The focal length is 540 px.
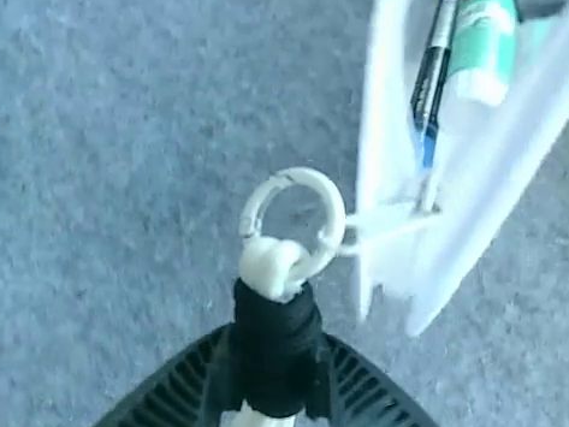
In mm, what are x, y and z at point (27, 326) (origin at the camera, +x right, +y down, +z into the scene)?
(-121, 53, 258)

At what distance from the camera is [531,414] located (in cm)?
27.2

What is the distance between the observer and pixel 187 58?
1.052ft

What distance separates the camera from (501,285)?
0.296 m

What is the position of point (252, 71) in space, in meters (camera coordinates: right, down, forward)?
(-0.019, -0.083, 0.323)

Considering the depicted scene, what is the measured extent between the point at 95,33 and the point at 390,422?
0.293 m

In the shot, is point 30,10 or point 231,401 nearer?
point 231,401

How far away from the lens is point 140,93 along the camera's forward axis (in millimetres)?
309

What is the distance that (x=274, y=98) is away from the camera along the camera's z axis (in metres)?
0.319

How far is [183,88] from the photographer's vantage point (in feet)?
1.030

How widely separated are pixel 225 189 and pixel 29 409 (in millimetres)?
140

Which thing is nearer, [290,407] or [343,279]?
[290,407]

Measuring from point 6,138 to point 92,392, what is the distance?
13.9 cm

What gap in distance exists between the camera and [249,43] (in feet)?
1.082

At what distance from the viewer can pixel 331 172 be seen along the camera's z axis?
30.6 cm

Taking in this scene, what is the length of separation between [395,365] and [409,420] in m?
0.188

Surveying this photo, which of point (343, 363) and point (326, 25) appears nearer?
point (343, 363)

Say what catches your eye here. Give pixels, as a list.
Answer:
- pouch (528, 166)
- white ring (291, 218)
